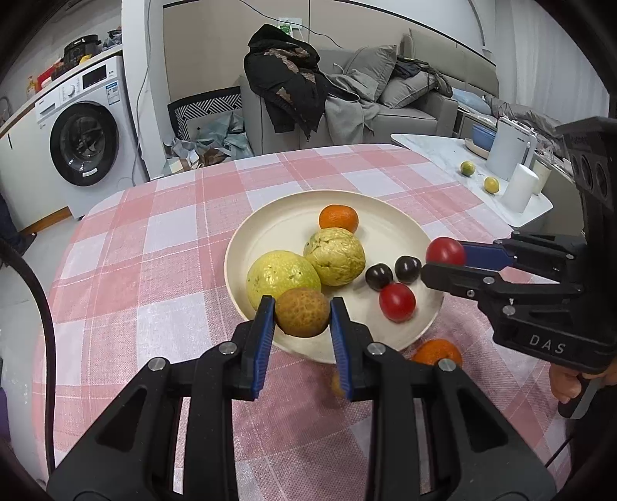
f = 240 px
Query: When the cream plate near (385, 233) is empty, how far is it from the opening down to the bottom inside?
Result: 0.023 m
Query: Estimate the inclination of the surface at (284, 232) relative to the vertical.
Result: 81°
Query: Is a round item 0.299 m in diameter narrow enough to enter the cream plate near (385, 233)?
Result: no
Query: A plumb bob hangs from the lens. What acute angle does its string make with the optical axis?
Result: 44°
